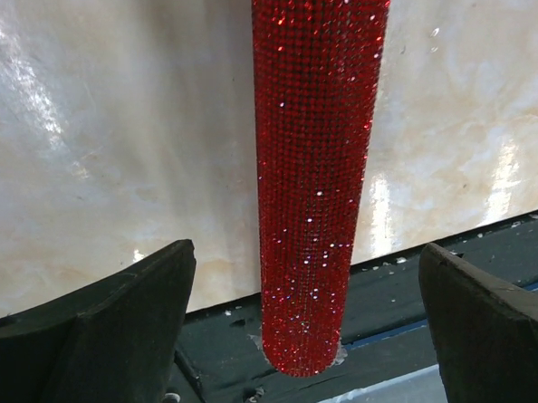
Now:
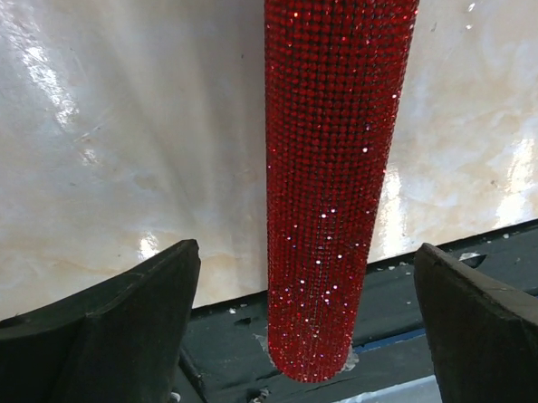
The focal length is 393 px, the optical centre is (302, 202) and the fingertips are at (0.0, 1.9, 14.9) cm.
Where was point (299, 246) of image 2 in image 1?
[288, 248]
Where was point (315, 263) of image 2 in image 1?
[303, 263]
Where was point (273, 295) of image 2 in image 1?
[265, 295]
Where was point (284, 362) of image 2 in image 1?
[278, 358]
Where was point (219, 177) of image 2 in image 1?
[214, 188]
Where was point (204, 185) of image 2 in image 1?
[200, 195]
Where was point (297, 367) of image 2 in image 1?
[290, 362]
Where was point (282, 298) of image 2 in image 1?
[274, 297]
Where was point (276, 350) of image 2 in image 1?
[270, 347]
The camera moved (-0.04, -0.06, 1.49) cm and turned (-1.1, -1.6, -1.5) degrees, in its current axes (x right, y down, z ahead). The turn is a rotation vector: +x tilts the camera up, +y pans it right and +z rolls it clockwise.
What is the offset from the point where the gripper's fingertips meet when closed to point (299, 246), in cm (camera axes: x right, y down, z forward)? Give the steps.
Same point in image 1: (288, 248)
Lens distortion: small
Without the rotation = (288, 248) rotated by (1.1, 1.6, 1.5) degrees = (298, 240)
Parallax in y = 240 − 246 = -6 px, too small to triangulate
Depth ≈ 12.8 cm
Right of the camera = (x − centre x) × depth ÷ focal length = (299 − 302) × 12.8 ÷ 393 = -0.1 cm
Down from the camera = (y − centre y) × depth ÷ focal length = (246 − 202) × 12.8 ÷ 393 = 1.4 cm
From the fingertips = (right, down, depth) − fingertips = (-0.1, 1.4, 12.8) − (0.0, 1.9, 14.9) = (-0.1, -0.5, -2.1) cm
Would the fingertips close on that exact spot? no
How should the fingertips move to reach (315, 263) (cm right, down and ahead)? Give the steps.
Same point in image 1: (303, 263)
Lens distortion: small
Without the rotation = (303, 263) rotated by (1.1, 1.6, 1.5) degrees = (312, 255)
Parallax in y = 255 − 263 = -8 px, too small to triangulate
Depth ≈ 13.1 cm
Right of the camera = (x − centre x) × depth ÷ focal length = (315 − 302) × 13.1 ÷ 393 = 0.4 cm
Down from the camera = (y − centre y) × depth ÷ focal length = (263 − 202) × 13.1 ÷ 393 = 2.0 cm
From the fingertips = (right, down, depth) − fingertips = (0.4, 2.0, 13.1) − (0.0, 1.9, 14.9) = (0.4, 0.1, -1.8) cm
Would the fingertips close on that exact spot? maybe
